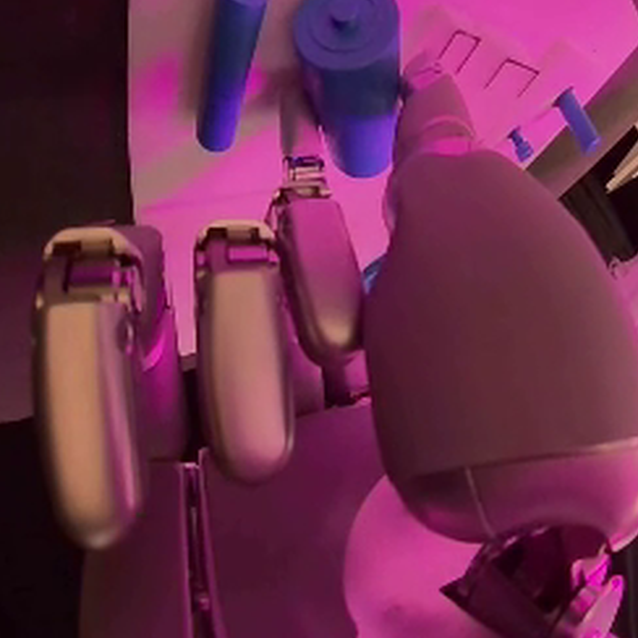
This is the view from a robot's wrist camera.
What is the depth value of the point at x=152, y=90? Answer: 3.9 inches.
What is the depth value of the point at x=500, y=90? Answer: 5.6 inches.
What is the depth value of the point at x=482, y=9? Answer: 4.5 inches.
